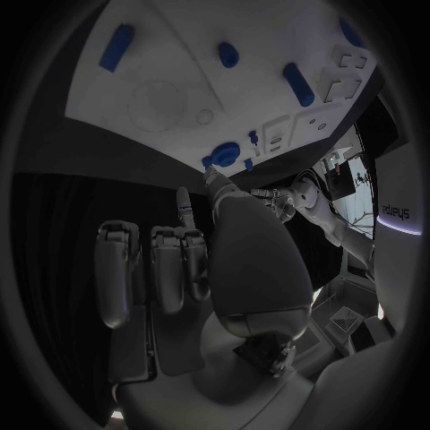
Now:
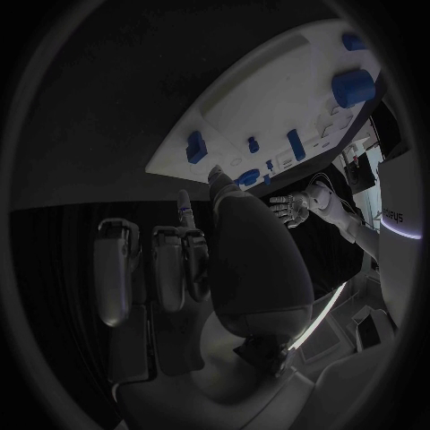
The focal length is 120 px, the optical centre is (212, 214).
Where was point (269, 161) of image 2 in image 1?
[253, 133]
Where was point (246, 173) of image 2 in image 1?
[221, 146]
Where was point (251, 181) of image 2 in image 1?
[227, 160]
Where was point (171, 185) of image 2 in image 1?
[114, 153]
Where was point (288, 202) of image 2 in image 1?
[272, 197]
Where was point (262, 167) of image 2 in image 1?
[243, 140]
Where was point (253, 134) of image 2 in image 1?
[229, 45]
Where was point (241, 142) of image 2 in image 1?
[208, 58]
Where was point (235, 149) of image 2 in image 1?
[202, 87]
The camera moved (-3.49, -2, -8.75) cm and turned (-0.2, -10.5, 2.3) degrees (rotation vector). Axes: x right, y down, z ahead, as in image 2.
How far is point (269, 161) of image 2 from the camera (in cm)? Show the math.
In image 1: (253, 133)
Lens distortion: too large to triangulate
Depth by eye ≈ 26.2 cm
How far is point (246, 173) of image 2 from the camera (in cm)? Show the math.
In image 1: (221, 146)
Lens distortion: too large to triangulate
Depth by eye ≈ 29.1 cm
